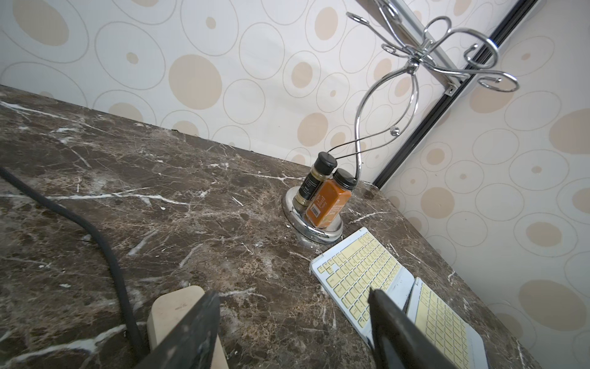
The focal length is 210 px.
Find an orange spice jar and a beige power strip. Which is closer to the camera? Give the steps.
Orange spice jar: at (335, 192), depth ~ 35.7 cm
Beige power strip: at (171, 306), depth ~ 18.6 cm
Depths: 18.6 < 35.7
Closer to the camera: beige power strip
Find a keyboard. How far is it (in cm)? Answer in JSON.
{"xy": [357, 265], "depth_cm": 40.0}
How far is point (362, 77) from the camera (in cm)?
59.2
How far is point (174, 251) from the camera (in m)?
0.255
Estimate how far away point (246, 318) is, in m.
0.237
